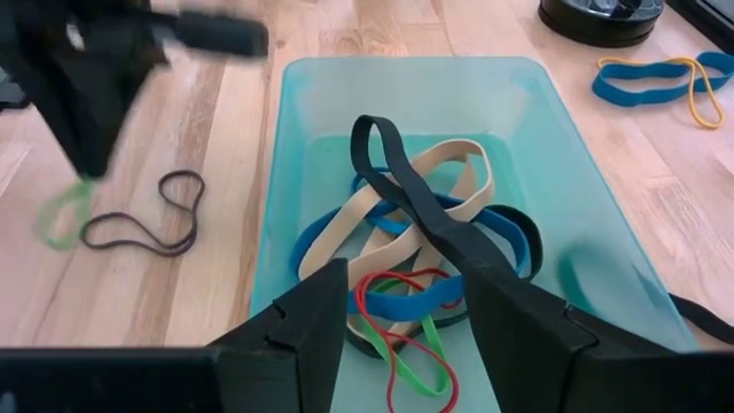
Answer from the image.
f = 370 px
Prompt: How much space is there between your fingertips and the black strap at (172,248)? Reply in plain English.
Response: approx 19.7 cm

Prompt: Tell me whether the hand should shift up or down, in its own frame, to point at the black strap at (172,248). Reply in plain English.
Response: It's down in the gripper's frame.

